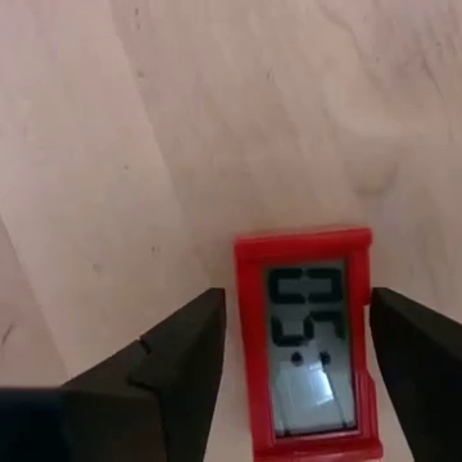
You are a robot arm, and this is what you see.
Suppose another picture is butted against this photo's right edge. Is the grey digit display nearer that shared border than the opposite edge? yes
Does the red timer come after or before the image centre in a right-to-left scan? before
